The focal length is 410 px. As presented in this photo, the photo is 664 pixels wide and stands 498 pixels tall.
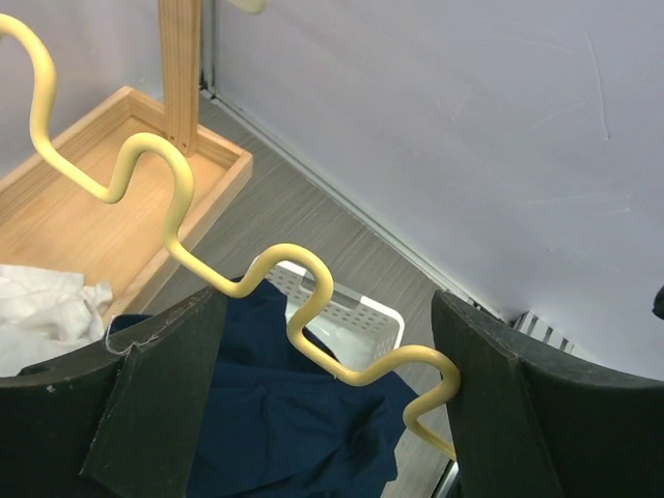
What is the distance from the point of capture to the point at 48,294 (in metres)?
0.485

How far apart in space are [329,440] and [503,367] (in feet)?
1.121

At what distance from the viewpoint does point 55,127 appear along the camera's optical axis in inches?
23.32

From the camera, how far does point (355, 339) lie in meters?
0.581

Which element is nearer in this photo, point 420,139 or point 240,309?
point 240,309

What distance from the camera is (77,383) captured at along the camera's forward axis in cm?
6.4

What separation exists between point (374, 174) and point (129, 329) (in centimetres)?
62.2

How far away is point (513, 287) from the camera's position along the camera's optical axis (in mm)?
666

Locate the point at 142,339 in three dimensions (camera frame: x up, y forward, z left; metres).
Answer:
(-0.021, 0.093, 0.044)

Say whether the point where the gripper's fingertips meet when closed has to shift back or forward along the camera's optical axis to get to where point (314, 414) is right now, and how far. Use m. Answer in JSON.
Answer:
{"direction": "forward", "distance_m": 0.224}

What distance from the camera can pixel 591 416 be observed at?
0.058 metres

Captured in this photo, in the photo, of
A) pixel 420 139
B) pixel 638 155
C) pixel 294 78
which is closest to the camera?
pixel 638 155

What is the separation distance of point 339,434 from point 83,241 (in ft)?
1.393

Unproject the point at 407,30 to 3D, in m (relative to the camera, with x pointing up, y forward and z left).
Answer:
(0.273, 0.501, -0.093)

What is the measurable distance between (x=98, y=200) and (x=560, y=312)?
28.53 inches

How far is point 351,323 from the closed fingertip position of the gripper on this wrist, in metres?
0.428

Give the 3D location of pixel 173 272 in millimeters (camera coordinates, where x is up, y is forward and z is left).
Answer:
(-30, 563, 220)

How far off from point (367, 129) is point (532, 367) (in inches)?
23.61

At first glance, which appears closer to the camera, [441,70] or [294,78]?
[441,70]

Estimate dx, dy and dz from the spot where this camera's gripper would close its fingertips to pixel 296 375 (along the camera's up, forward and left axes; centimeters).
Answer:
(-9.9, 22.8, 3.1)

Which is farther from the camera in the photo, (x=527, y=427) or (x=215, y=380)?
(x=215, y=380)

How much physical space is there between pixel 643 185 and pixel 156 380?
0.539 meters

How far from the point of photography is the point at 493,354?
9.2cm

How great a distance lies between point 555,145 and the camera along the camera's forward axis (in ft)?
1.577

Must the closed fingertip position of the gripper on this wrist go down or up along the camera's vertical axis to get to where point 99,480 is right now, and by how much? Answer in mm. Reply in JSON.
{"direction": "down", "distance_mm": 25}

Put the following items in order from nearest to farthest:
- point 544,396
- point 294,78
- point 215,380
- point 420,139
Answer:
point 544,396
point 215,380
point 420,139
point 294,78

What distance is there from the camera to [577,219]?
0.523 meters
